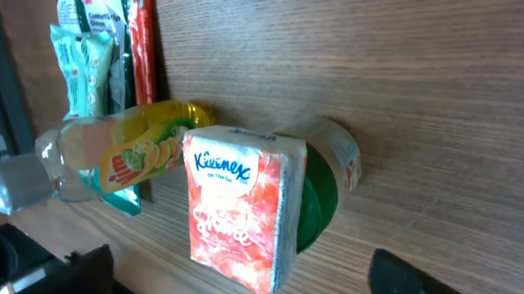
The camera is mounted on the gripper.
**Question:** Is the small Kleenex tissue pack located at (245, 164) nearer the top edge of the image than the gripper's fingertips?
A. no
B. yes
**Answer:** B

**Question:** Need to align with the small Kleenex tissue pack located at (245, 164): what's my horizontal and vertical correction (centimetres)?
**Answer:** right by 0 centimeters, up by 2 centimeters

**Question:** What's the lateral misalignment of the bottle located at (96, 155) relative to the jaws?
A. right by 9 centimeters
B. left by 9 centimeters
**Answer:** B

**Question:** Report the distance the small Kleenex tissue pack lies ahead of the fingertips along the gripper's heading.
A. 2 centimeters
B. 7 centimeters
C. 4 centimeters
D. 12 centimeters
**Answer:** C

